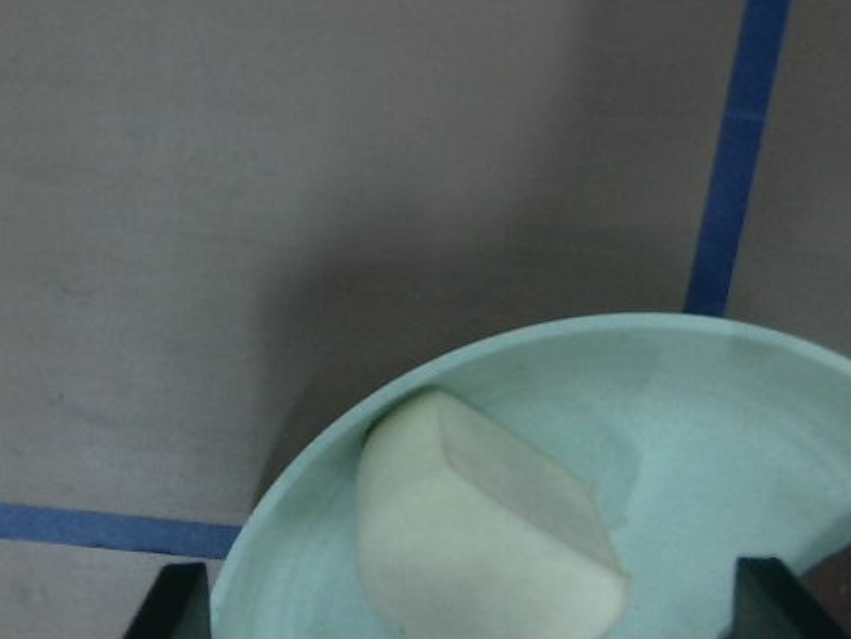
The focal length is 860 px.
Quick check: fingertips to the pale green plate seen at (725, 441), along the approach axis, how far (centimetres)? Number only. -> 5
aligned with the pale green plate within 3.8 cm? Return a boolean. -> false
